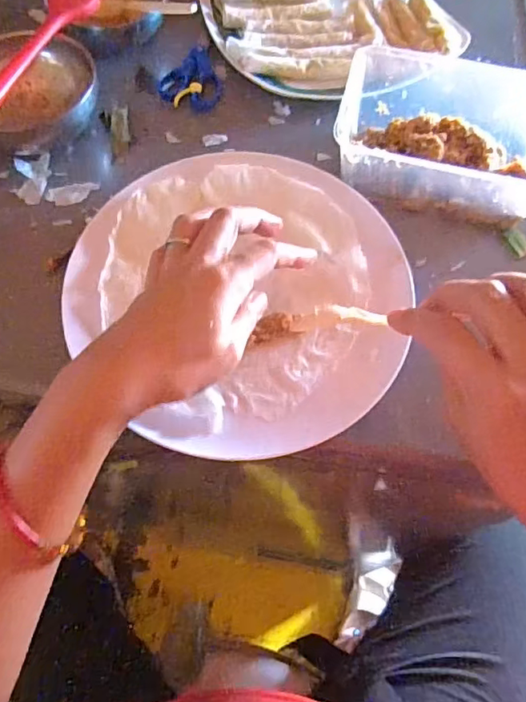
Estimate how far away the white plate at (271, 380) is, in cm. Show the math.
Edge pixels: (61, 302), (414, 302)
True size ≈ 25.2 cm
Size in pixels = 414 − 61 = 353 px
Focal length ≈ 540 px
Depth = focal length × true size ÷ size in pixels = 540 × 25.2 ÷ 353 = 38.5 cm
